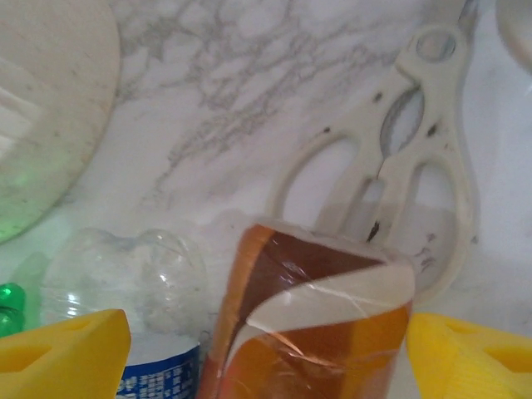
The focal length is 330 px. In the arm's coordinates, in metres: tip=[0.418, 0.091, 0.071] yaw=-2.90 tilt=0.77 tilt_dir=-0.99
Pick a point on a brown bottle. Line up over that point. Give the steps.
Brown bottle: pixel (312, 324)
Where the gripper would land: (267, 328)
Gap right in the image ≈ 0.015 m
Gap up in the image ≈ 0.002 m
Image right, in the arm's axes = (cos(yaw), sin(yaw)) = (cos(-2.90), sin(-2.90)) = (-0.971, -0.239)
Image up, in the arm's axes = (-sin(yaw), cos(yaw)) = (0.239, -0.971)
Move = gap right · image right + gap up · image up = 0.015 · (-0.971, -0.239) + 0.002 · (0.239, -0.971) = (-0.014, -0.006) m
Goal = tip + move = (0.418, 0.091) + (-0.014, -0.006) = (0.404, 0.085) m
Distance to move = √((-0.014)² + (-0.006)²) = 0.015 m
Lined up to begin with (within 0.02 m)? 0.015 < 0.02, so yes
